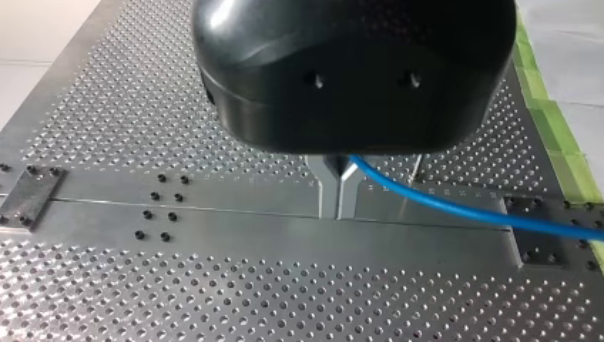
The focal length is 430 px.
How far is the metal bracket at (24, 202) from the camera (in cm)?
57.1
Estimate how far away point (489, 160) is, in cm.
61.2
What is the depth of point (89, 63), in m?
0.739
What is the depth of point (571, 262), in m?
0.504
